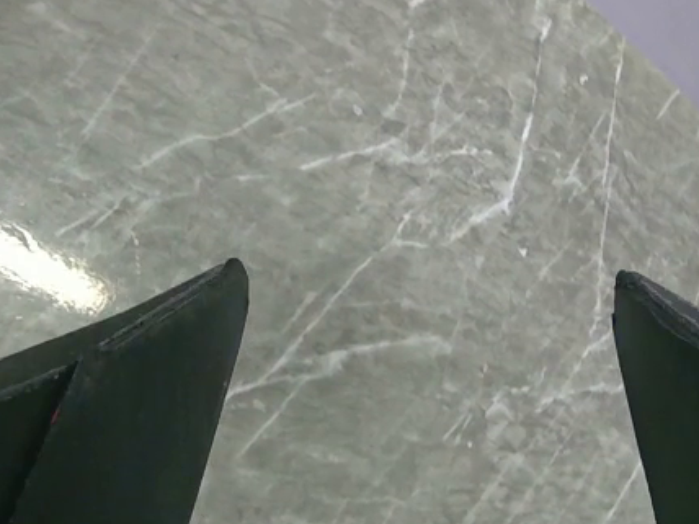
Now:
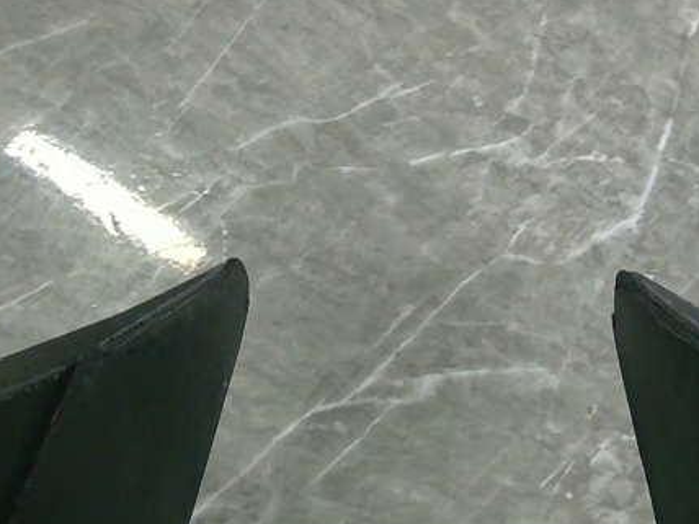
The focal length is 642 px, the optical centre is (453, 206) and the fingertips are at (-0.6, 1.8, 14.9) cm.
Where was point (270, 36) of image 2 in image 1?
[162, 65]
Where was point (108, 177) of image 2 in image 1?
[20, 201]
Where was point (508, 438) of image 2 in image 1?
[411, 400]
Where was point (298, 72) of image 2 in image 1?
[191, 95]
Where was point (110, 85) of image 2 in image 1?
[14, 118]
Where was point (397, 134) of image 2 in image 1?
[287, 144]
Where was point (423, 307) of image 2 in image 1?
[325, 293]
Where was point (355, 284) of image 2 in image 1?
[260, 278]
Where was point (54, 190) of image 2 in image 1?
out of view
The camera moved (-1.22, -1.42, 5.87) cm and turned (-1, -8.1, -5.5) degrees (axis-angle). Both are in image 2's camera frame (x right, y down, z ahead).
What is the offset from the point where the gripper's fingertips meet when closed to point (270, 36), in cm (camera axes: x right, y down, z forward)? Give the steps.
In image 1: (162, 65)
Lens distortion: small
With the camera's turn undone = (162, 65) rotated by (1, 8.1, 5.5) degrees = (279, 39)
Disparity in x = 279 - 270 = 9 px, too small to triangulate
Depth ≈ 35.9 cm
Right of the camera = (x - centre x) * depth / focal length = (270 - 453) * 35.9 / 642 = -10.2 cm
Down from the camera = (y - centre y) * depth / focal length = (36 - 206) * 35.9 / 642 = -9.5 cm
Offset = (right, down, depth) - fingertips = (-10.2, -9.5, 35.9) - (-0.6, 1.8, 14.9) = (-9.6, -11.3, 21.0) cm
Between the fingers? no
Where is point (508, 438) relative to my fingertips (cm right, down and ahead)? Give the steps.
In image 1: (411, 400)
Lens distortion: small
With the camera's turn undone = (411, 400) rotated by (1, 8.1, 5.5) degrees = (484, 387)
Disparity in y = 387 - 438 = -51 px
Pixels from centre = 387 - 206 = 181 px
Depth = (focal length * move down - pixels from centre * move ahead) / disparity = (642 * (-1.42) - 181 * 5.87) / (-51) = (-911.64 - 1062.47) / (-51) = -1974.11 / (-51) = 38.7 cm
Right of the camera = (x - centre x) * depth / focal length = (508 - 453) * 38.7 / 642 = 3.3 cm
Down from the camera = (y - centre y) * depth / focal length = (438 - 206) * 38.7 / 642 = 14.0 cm
Offset = (right, down, depth) - fingertips = (3.3, 14.0, 38.7) - (-0.6, 1.8, 14.9) = (3.9, 12.2, 23.8) cm
Between the fingers? no
